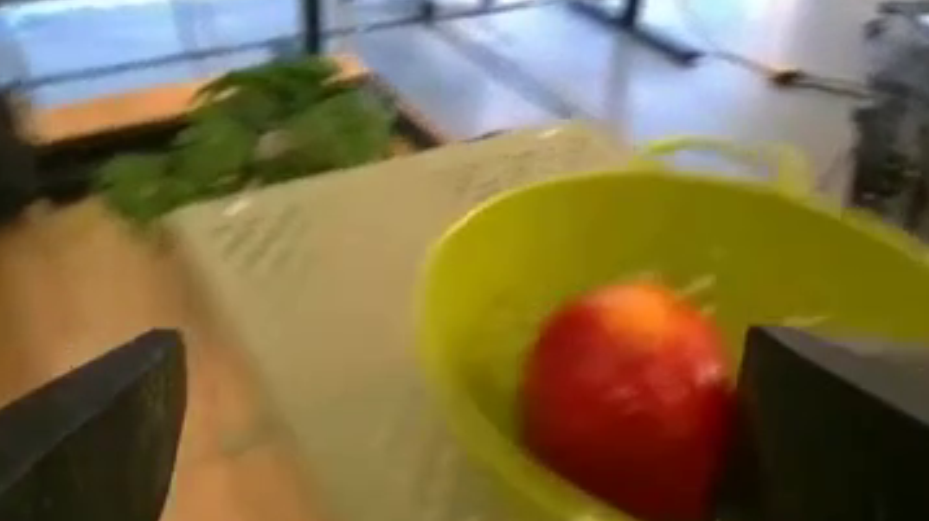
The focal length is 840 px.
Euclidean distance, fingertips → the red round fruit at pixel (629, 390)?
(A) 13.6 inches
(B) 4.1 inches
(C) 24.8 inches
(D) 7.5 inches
B
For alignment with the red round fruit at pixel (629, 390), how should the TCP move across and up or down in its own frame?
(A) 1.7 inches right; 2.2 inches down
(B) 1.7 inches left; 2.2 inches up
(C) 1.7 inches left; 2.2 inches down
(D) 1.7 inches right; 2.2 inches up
A
